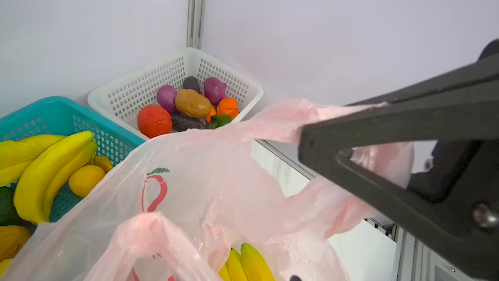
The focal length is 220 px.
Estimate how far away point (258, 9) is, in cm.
50.5
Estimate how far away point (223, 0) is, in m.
0.539
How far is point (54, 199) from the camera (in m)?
0.395
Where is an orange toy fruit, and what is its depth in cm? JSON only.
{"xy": [154, 123], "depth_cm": 47.7}
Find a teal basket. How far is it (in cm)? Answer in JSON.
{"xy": [53, 115], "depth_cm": 40.2}
